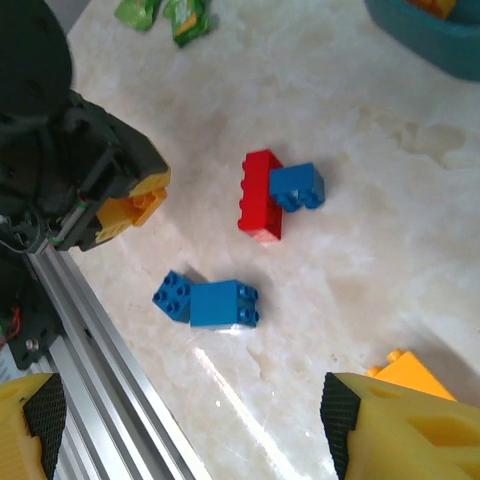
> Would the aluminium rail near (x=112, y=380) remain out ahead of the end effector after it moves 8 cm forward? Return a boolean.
True
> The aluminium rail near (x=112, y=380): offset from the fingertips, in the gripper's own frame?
2.9 in left / 7.8 in down / 8.0 in forward.
